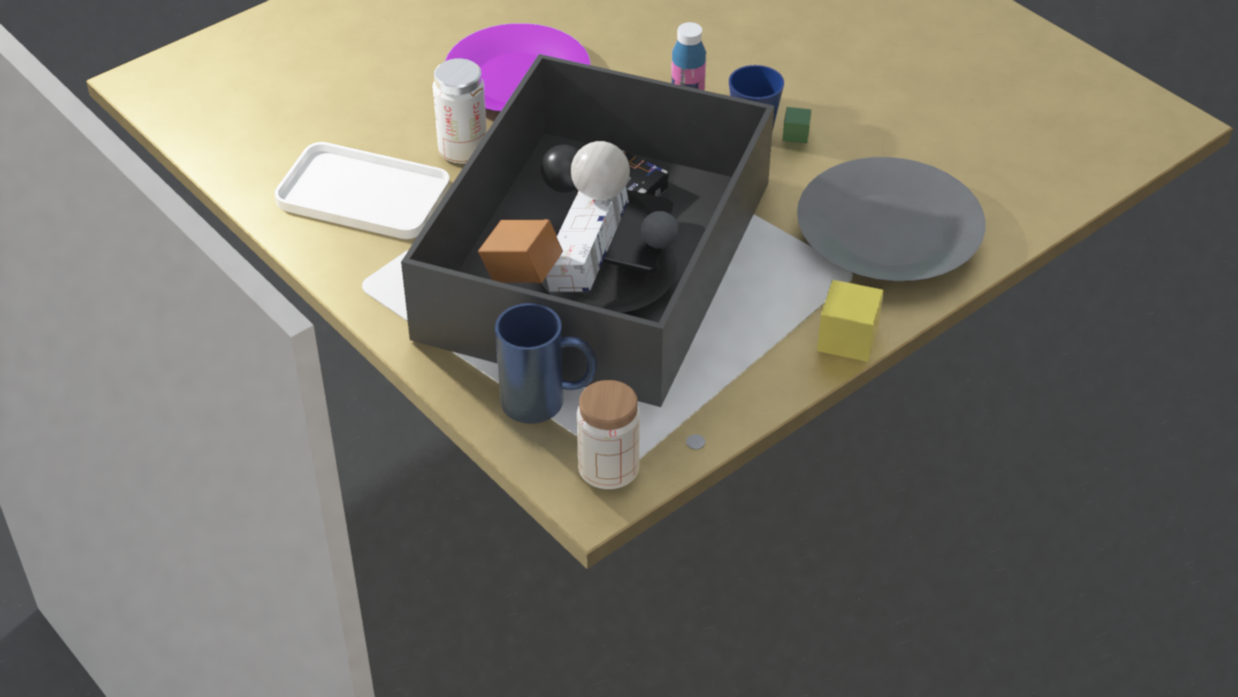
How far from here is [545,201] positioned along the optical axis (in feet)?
7.391

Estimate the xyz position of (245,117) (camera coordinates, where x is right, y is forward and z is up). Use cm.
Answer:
(-47.9, 237.8, 29.6)

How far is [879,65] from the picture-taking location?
2.454m

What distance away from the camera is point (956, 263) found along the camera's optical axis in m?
2.150

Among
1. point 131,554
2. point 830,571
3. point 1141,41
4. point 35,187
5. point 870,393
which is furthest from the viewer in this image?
point 1141,41

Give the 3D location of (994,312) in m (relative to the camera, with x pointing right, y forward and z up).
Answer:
(0.693, 3.427, 0.066)

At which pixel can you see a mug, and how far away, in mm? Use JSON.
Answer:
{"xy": [535, 363], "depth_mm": 1934}

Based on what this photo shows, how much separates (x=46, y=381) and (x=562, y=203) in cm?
63.7

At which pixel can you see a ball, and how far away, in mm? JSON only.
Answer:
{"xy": [599, 171], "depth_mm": 2088}

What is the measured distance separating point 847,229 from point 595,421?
513 millimetres

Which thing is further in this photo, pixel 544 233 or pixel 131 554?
pixel 131 554

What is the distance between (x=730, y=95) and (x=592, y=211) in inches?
11.91

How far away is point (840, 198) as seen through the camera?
7.391 feet

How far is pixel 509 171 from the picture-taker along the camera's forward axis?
7.388 ft

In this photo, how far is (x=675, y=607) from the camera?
2.953 m

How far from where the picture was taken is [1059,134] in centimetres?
235.3

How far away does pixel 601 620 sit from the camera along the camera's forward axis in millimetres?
2935

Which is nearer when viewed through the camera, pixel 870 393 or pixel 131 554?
pixel 131 554

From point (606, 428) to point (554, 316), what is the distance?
0.517ft
